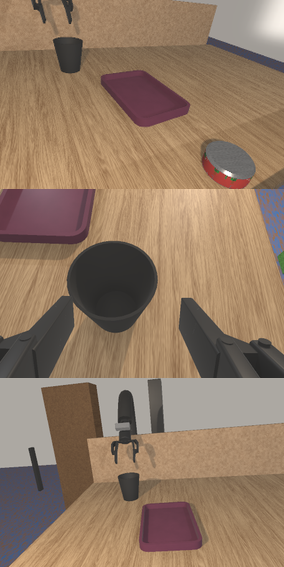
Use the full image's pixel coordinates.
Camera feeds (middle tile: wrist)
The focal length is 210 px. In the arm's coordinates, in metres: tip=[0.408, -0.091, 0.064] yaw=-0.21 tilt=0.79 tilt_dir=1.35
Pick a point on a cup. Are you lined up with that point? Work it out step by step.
Cup: at (112, 283)
Going straight down, the gripper lands at: (125, 350)
Gap right in the picture ~ -0.020 m
Gap up in the picture ~ 0.085 m
Picture right, in the arm's axes = (cos(yaw), sin(yaw)) = (cos(-0.21), sin(-0.21)) = (0.978, -0.208)
Picture up, in the arm's axes = (-sin(yaw), cos(yaw)) = (0.208, 0.978)
Move = gap right * picture right + gap up * picture up = -0.020 * (0.978, -0.208) + 0.085 * (0.208, 0.978) = (-0.002, 0.087) m
New position = tip + move = (0.408, -0.091) + (-0.002, 0.087) = (0.406, -0.004) m
Length of the move = sqrt((-0.002)**2 + 0.087**2) = 0.087 m
Lined up (within 0.02 m)? 0.087 >= 0.02, so no
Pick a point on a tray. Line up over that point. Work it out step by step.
Tray: at (46, 203)
Going straight down, the gripper lands at: (125, 350)
Gap right in the picture ~ -0.157 m
Gap up in the picture ~ 0.265 m
Picture right, in the arm's axes = (cos(yaw), sin(yaw)) = (cos(-0.21), sin(-0.21)) = (0.978, -0.208)
Picture up, in the arm's axes = (-sin(yaw), cos(yaw)) = (0.208, 0.978)
Move = gap right * picture right + gap up * picture up = -0.157 * (0.978, -0.208) + 0.265 * (0.208, 0.978) = (-0.098, 0.292) m
New position = tip + move = (0.408, -0.091) + (-0.098, 0.292) = (0.310, 0.201) m
Length of the move = sqrt((-0.098)**2 + 0.292**2) = 0.308 m
Lined up before moving (within 0.02 m)? 0.308 >= 0.02, so no
